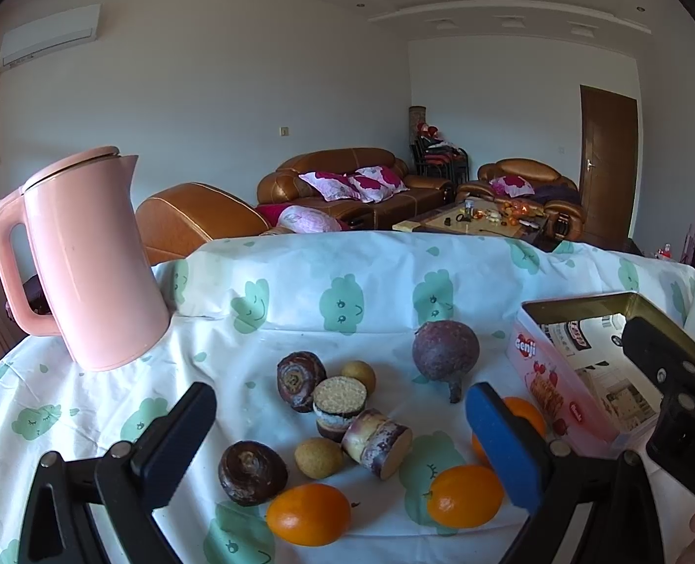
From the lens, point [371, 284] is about 29.9 centimetres away.
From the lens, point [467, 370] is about 19.7 centimetres away.
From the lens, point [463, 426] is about 17.4 centimetres away.
